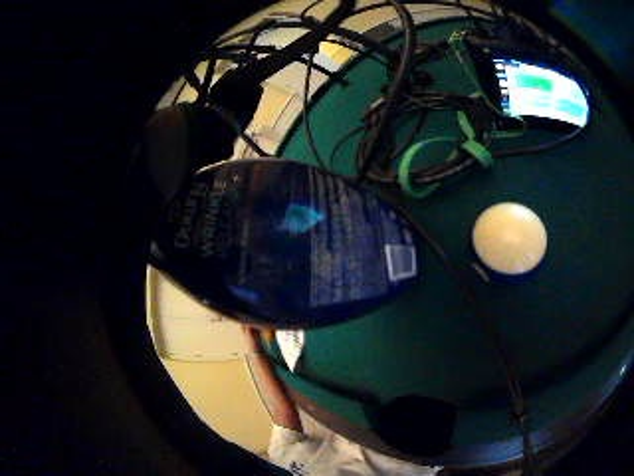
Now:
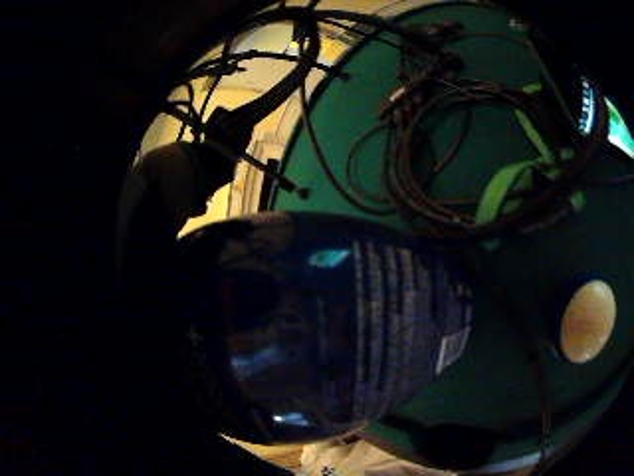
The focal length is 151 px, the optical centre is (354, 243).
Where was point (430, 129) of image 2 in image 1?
[395, 129]
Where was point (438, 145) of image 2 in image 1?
[398, 140]
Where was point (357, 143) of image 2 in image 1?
[342, 138]
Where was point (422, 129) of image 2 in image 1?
[390, 129]
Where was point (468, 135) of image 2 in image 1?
[420, 132]
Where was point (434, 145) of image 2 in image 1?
[395, 140]
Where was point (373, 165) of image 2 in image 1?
[351, 155]
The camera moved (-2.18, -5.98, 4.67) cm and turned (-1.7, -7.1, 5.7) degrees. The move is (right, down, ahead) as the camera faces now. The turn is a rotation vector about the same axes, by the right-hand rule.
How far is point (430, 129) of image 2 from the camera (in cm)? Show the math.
Same point in image 1: (395, 129)
Lens distortion: too large to triangulate
Depth ≈ 14.1 cm
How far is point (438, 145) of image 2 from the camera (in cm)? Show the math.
Same point in image 1: (398, 140)
Lens distortion: too large to triangulate
Depth ≈ 13.6 cm
